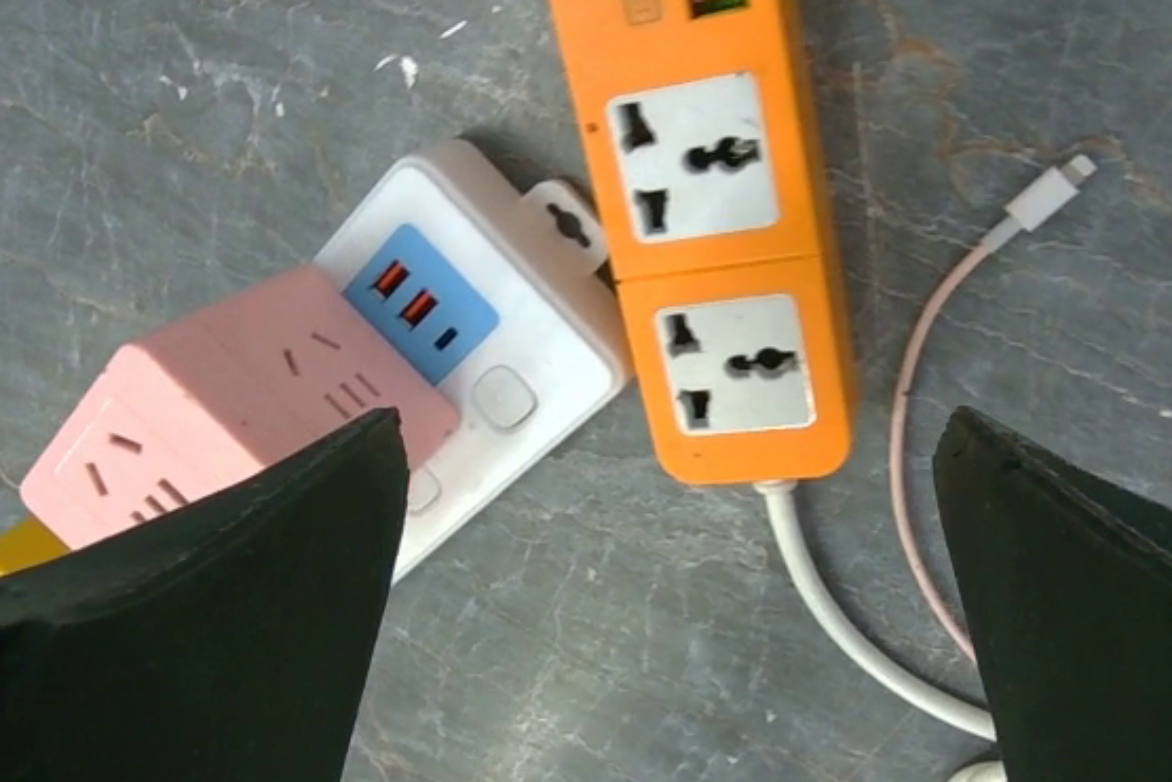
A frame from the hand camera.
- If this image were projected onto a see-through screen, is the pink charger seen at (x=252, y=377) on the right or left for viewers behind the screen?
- right
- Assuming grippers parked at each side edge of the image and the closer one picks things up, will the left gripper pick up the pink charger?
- yes
